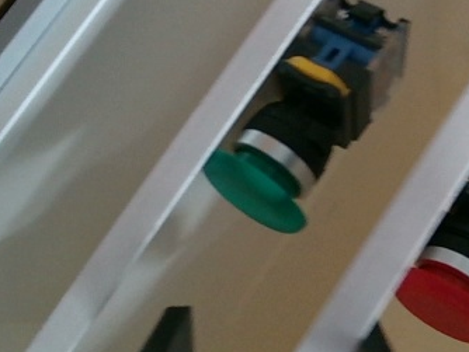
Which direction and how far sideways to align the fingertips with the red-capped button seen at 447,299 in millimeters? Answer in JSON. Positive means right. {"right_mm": 56}
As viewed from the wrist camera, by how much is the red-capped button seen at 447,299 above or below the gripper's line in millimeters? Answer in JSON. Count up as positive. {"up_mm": 7}
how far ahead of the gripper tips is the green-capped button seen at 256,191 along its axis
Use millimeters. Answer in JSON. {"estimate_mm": 6}
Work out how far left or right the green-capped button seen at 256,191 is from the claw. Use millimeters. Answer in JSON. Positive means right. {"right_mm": -5}
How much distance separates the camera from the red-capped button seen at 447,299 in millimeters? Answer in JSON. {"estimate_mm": 173}
